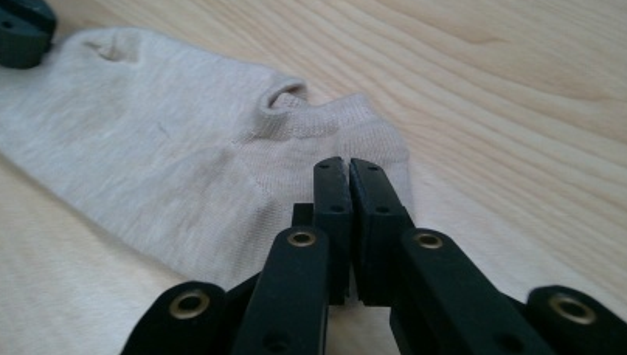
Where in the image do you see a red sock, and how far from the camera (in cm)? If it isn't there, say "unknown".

unknown

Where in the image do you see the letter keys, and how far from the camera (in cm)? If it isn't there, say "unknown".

unknown

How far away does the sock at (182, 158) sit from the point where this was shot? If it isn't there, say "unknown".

10.2 centimeters

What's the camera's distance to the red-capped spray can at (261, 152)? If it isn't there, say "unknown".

unknown

